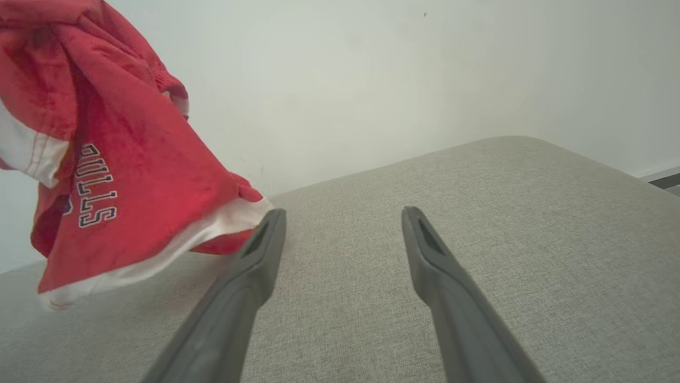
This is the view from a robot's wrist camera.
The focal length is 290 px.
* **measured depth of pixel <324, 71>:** 0.56 meters.
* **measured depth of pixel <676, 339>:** 0.14 meters.
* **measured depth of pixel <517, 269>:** 0.22 meters.
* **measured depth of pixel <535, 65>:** 0.57 meters.
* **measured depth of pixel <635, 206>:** 0.25 meters.
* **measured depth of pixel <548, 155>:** 0.38 meters.
